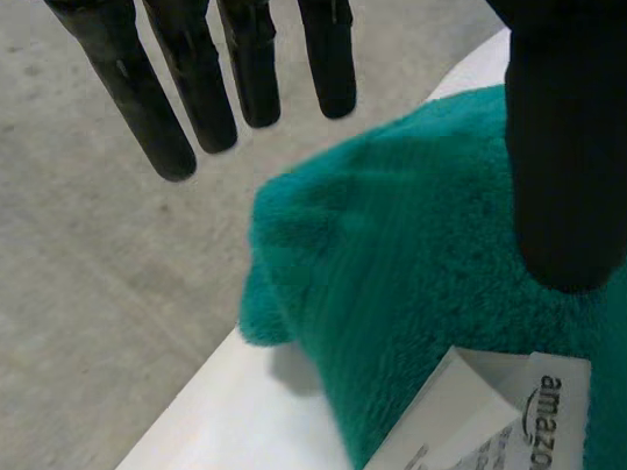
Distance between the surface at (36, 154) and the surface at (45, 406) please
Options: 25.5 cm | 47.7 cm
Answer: 25.5 cm
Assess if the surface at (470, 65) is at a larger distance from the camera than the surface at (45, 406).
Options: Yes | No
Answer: Yes
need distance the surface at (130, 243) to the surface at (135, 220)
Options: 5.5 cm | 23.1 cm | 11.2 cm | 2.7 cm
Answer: 2.7 cm
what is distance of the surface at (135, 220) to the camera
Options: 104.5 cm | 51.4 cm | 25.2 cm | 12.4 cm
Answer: 51.4 cm
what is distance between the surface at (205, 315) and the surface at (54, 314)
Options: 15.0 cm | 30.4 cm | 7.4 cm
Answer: 15.0 cm
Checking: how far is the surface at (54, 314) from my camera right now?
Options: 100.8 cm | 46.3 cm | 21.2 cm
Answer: 46.3 cm
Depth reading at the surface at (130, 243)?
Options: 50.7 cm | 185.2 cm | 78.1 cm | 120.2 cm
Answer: 50.7 cm
